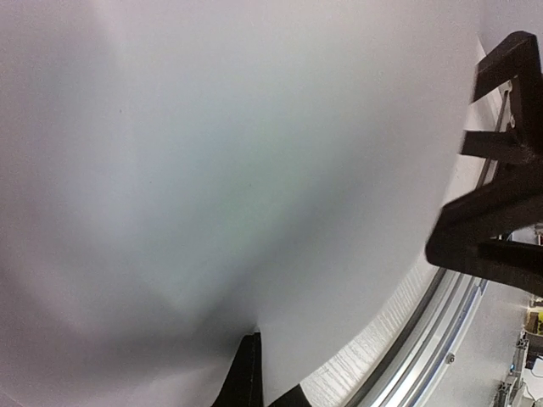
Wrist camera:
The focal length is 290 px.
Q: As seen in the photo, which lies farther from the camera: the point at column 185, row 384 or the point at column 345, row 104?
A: the point at column 345, row 104
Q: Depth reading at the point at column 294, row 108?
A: 5.7 in
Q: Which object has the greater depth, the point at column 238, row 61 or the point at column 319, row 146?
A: the point at column 319, row 146
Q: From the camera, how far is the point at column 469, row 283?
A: 9.2 in
